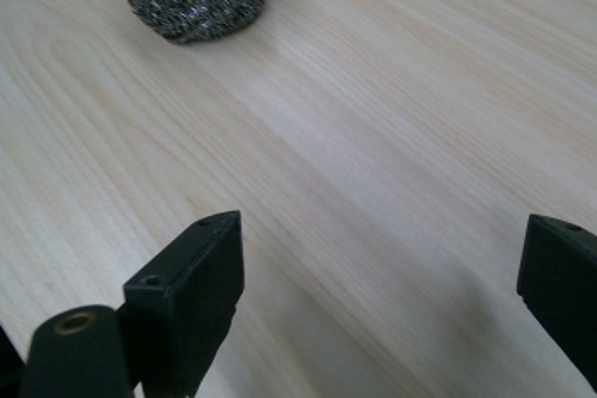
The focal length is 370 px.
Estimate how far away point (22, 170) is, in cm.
13.8
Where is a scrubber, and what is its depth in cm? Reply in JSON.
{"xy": [196, 17], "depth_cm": 14.5}
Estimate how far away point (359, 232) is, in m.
0.127
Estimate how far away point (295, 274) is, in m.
0.122
